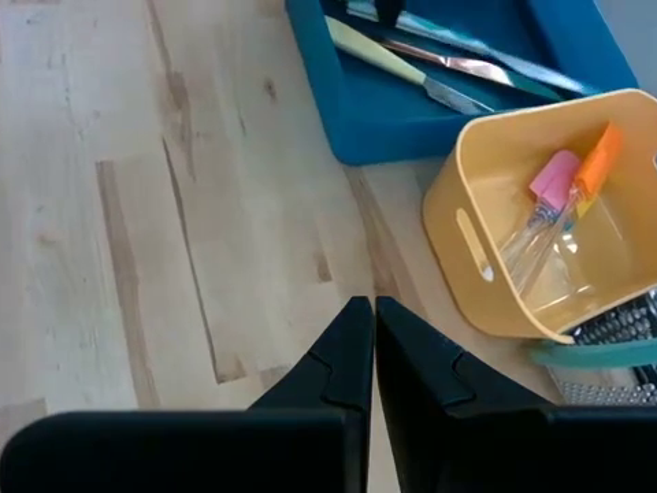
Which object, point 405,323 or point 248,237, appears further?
point 248,237

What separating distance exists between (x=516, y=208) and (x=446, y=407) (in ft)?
1.073

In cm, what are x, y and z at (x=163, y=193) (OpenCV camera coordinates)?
(-10.7, -3.4, 29.1)

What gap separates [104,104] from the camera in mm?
300

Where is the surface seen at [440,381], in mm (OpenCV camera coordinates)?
(17, 20, 66)

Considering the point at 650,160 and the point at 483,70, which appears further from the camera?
the point at 483,70

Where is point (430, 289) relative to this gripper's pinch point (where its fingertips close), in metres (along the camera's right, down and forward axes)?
(0.059, 0.013, 0.207)

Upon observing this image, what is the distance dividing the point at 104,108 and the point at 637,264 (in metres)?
0.424

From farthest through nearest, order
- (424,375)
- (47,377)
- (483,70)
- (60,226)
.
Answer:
1. (483,70)
2. (60,226)
3. (47,377)
4. (424,375)

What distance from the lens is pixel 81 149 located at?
28.7 cm

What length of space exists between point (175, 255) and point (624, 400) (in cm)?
27.4

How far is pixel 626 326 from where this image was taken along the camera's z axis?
26.6cm

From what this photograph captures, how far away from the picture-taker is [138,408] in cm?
24.9

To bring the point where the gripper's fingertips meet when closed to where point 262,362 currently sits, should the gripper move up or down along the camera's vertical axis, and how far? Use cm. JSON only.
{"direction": "down", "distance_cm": 5.2}

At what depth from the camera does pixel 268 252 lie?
0.296 meters

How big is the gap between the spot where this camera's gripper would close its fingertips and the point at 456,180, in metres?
0.180

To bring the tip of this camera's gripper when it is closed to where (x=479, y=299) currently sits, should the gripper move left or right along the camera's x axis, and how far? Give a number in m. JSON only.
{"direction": "right", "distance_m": 0.086}

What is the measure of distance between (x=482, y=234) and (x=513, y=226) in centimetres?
10.8

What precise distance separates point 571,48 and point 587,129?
10.6cm

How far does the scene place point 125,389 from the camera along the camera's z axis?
25.0 cm

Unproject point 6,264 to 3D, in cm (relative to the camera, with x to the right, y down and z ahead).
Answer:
(-18.3, 1.0, 25.5)

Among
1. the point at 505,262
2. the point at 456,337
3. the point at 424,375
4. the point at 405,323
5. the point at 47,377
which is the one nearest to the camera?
the point at 424,375

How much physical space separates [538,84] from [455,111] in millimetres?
94

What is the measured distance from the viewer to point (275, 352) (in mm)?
276

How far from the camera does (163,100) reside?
1.026 feet

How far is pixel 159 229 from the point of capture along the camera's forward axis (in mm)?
283

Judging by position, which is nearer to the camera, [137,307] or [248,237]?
[137,307]
